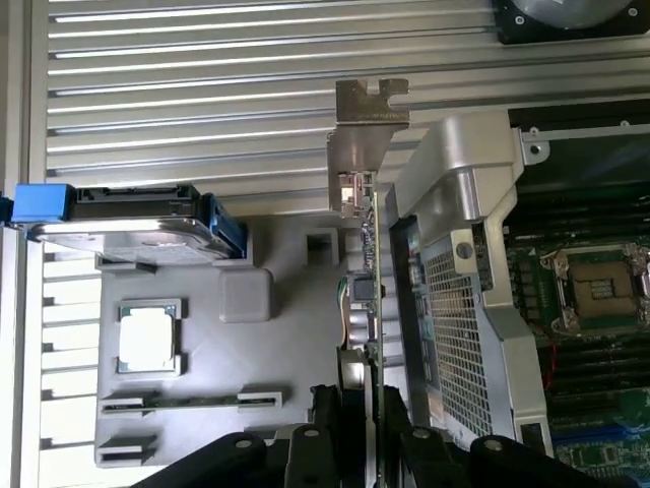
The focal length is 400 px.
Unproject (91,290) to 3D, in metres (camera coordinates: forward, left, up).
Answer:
(0.360, 0.211, -0.038)

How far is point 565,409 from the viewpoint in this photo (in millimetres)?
332

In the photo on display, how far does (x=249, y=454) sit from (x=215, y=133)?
13.68 inches

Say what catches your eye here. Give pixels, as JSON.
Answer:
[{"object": "gpu", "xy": [373, 285]}]

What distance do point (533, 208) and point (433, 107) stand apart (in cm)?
13.7

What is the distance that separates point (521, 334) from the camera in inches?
7.61

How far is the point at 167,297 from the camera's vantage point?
0.352 m

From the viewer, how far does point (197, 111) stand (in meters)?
0.388

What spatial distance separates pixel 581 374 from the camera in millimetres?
336

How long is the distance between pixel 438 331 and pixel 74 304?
12.46 inches

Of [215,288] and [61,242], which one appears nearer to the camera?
[61,242]

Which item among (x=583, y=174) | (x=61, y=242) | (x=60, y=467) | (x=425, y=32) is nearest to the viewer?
(x=61, y=242)

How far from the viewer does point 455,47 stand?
0.407m

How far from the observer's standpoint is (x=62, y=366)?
1.153 feet

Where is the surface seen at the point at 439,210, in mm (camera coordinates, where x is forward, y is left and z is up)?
(256, -74, 24)

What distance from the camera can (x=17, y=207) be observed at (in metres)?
0.206

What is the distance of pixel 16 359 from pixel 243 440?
36.4cm

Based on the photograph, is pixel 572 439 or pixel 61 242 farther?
pixel 572 439
